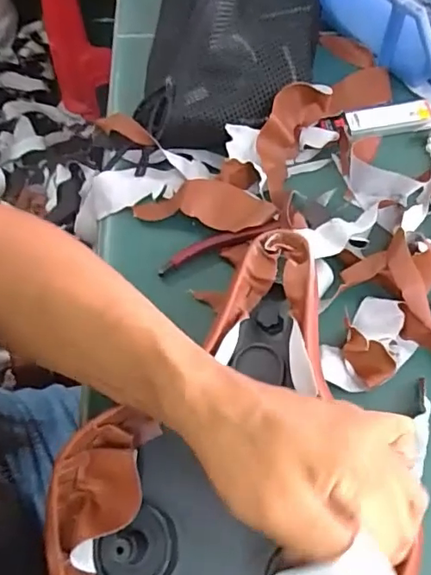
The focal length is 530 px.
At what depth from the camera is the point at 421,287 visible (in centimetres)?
35.1

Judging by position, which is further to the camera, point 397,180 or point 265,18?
point 265,18

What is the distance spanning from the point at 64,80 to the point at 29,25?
10.56 inches

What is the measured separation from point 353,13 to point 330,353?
31.2cm

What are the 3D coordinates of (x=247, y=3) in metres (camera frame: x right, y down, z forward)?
(0.029, -0.238, 0.440)

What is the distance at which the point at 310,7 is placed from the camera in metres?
0.441

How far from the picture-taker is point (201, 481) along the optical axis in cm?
30.0

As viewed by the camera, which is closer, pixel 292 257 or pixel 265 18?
pixel 292 257

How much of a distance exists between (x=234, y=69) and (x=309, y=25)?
0.092 metres

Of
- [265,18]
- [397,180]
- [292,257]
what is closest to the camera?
[292,257]

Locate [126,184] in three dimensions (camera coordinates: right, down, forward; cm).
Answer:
(-6.9, -8.2, 42.8)

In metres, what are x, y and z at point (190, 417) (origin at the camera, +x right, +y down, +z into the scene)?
(-0.009, 0.055, 0.233)

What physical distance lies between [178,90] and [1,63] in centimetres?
121.2

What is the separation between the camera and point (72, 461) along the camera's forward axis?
29.1cm

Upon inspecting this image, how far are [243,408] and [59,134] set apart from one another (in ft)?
4.178

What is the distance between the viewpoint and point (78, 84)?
140.2 centimetres

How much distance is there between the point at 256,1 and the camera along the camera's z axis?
1.446ft

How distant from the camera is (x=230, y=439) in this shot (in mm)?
219

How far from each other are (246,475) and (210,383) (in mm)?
43

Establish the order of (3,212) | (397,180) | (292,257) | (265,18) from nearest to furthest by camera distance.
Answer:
(3,212)
(292,257)
(397,180)
(265,18)

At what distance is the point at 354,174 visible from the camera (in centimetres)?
40.4

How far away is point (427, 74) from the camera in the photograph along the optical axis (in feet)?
1.510
